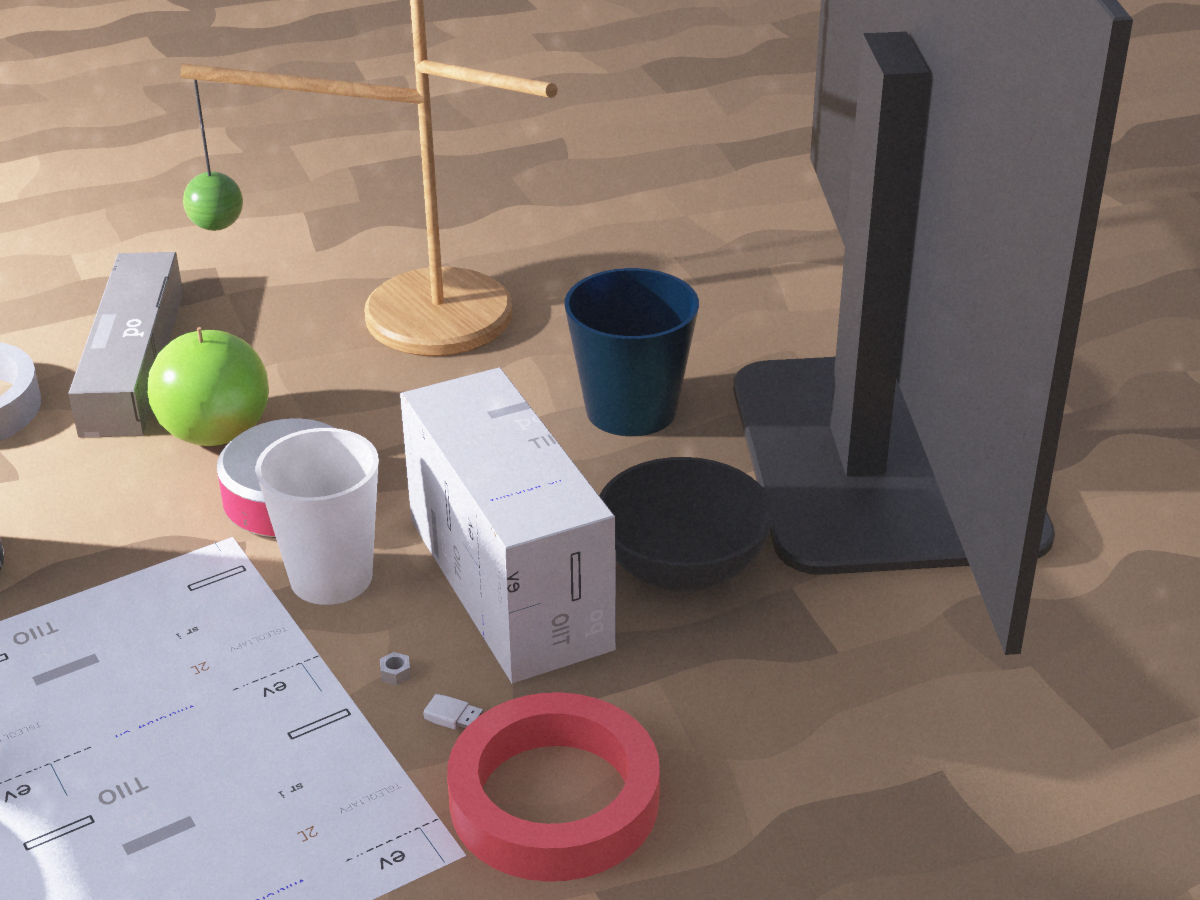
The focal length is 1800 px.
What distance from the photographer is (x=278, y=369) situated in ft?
4.08

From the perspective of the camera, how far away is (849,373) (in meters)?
1.10

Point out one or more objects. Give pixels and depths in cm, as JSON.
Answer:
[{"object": "cup", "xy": [631, 367], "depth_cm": 113.3}]

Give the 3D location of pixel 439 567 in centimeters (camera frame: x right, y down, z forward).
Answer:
(-9.6, 7.0, 107.0)

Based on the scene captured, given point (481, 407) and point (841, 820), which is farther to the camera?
point (481, 407)

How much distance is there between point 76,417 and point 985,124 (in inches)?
24.42

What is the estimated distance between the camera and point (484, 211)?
142.4 cm

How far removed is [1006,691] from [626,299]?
374 millimetres

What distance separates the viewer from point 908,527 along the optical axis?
1082mm

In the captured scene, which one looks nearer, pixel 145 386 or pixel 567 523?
pixel 567 523

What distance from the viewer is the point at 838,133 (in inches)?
47.90

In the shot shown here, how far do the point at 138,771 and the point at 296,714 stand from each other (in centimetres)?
8.7

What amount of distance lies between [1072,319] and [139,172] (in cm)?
93.2

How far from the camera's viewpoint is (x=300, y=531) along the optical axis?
3.291 ft

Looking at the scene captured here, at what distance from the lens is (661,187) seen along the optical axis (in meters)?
1.45

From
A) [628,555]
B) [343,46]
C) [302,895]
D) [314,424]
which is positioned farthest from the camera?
[343,46]

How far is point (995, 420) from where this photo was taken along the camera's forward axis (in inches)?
34.77

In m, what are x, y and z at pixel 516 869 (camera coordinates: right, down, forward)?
(-0.041, 0.204, 0.876)
